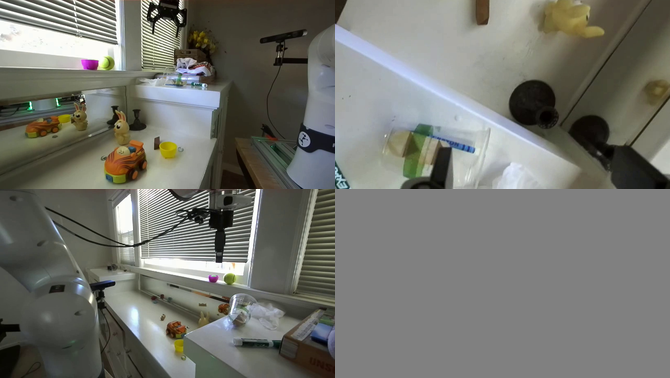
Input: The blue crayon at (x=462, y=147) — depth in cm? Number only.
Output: 36.3
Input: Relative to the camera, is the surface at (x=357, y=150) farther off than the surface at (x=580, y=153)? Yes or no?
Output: No.
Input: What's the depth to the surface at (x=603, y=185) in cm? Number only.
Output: 42.6
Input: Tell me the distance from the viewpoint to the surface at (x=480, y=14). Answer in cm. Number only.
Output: 53.1
